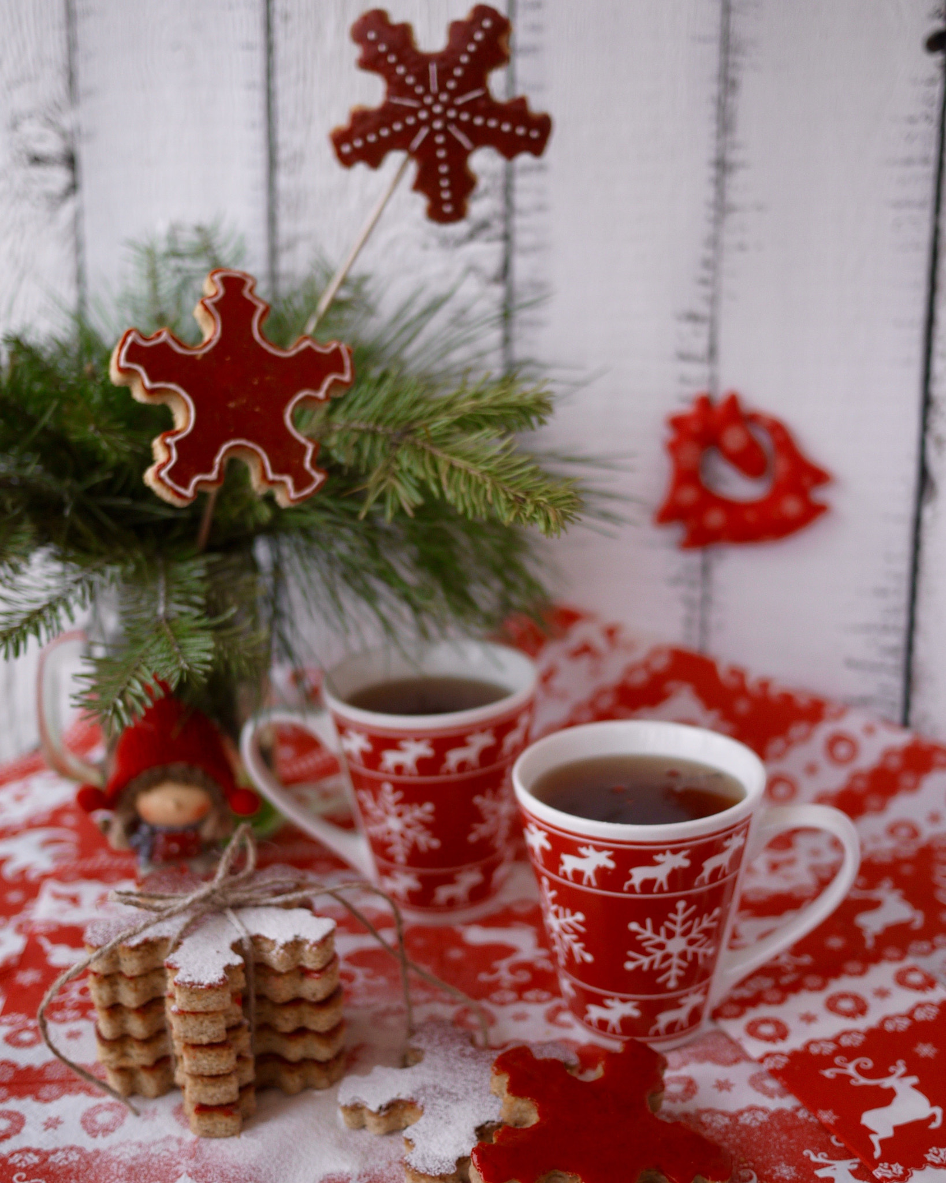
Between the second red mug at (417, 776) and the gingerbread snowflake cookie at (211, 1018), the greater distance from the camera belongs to the second red mug.
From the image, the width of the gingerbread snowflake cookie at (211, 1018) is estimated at 8.2cm.
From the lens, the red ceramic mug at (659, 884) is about 50.8cm away.
